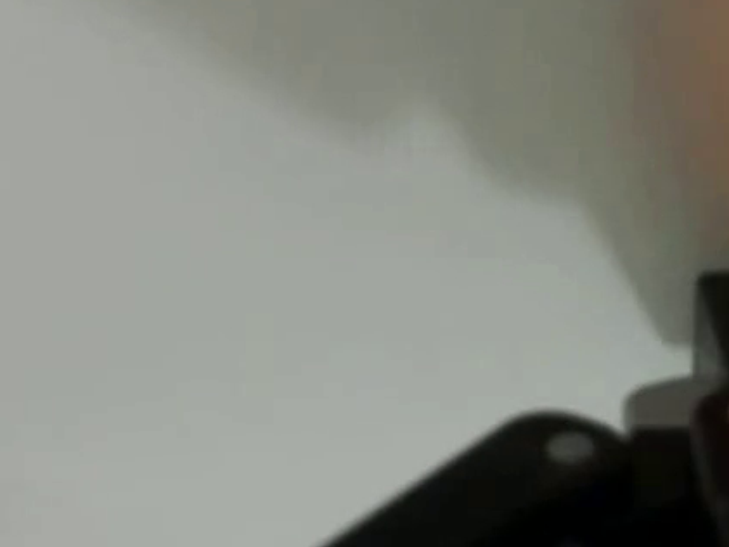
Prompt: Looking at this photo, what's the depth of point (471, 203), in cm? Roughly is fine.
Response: 17

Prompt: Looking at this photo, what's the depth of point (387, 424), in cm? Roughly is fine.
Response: 19

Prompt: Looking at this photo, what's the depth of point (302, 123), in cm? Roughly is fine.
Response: 17

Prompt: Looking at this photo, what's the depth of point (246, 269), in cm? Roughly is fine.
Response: 18

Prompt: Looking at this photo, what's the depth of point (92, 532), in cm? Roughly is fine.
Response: 20

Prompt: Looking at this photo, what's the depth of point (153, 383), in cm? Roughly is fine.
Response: 19

